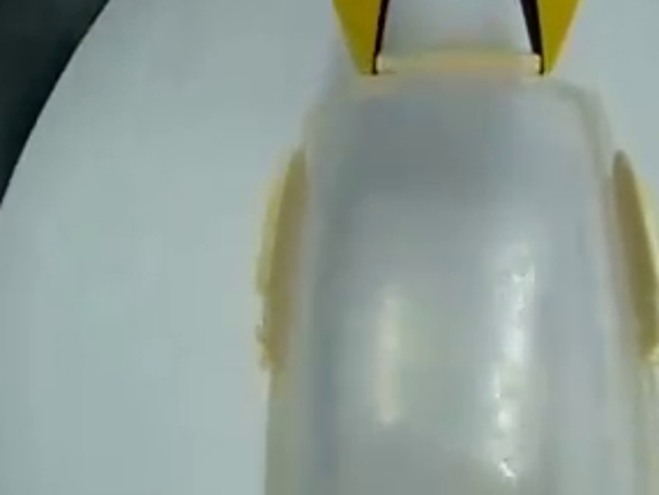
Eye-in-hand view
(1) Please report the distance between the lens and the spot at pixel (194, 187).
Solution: 271 millimetres.
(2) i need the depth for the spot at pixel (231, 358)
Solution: 229 millimetres.
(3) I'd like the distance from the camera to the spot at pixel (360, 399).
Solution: 187 millimetres.
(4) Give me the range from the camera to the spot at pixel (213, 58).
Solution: 315 millimetres.
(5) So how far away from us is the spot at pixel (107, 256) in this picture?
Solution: 261 millimetres.
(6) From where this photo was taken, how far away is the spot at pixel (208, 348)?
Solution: 232 millimetres.
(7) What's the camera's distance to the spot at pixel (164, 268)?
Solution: 253 millimetres.
